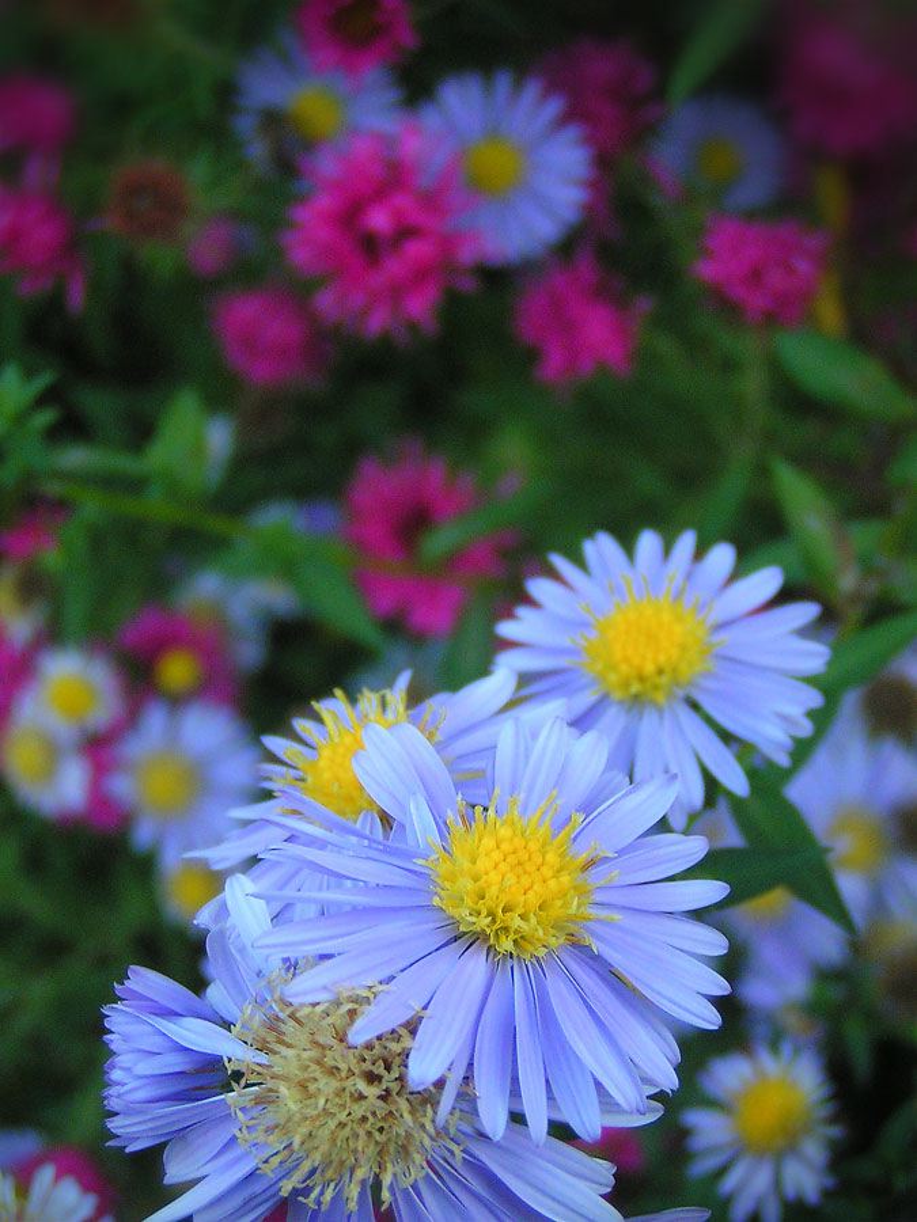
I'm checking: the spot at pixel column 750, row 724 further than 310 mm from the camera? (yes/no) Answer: No.
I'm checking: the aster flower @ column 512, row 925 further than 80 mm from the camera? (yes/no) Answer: Yes.
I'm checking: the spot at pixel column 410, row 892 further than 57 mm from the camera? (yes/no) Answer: Yes.
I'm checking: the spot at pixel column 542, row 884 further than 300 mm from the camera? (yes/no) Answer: No.
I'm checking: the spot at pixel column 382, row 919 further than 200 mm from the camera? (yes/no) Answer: No.
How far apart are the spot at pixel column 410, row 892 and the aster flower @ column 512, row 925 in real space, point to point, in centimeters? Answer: They're about 0.7 cm apart.
